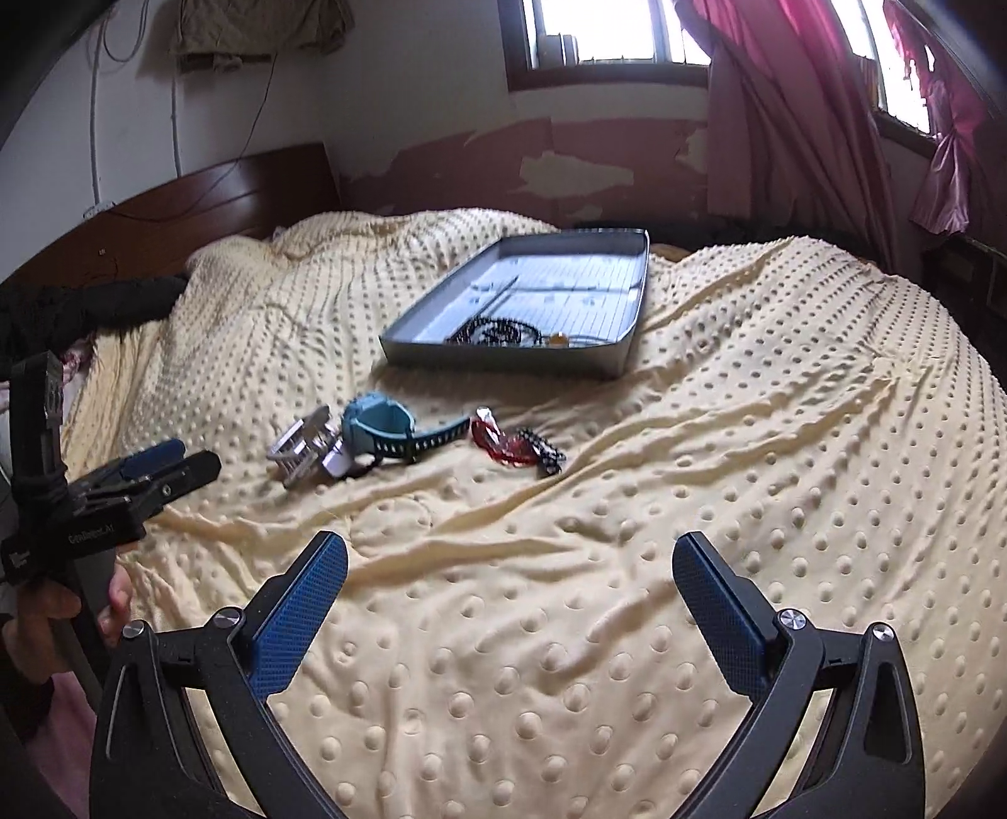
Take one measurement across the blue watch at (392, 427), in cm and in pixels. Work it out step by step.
Actual size ≈ 8.8 cm
Endpoints: (342, 419), (456, 439)
Size in pixels = sqrt((456 - 342)^2 + (439 - 419)^2) = 116 px
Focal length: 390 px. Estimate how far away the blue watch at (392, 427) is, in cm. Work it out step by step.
Depth = focal length * actual size / size in pixels = 390 * 8.8 / 116 = 29.6 cm
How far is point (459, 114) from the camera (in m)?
1.040
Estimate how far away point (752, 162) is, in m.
0.719
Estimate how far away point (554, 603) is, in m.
0.164
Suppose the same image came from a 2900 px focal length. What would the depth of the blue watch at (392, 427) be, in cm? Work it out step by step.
Depth = focal length * actual size / size in pixels = 2900 * 8.8 / 116 = 220.0 cm
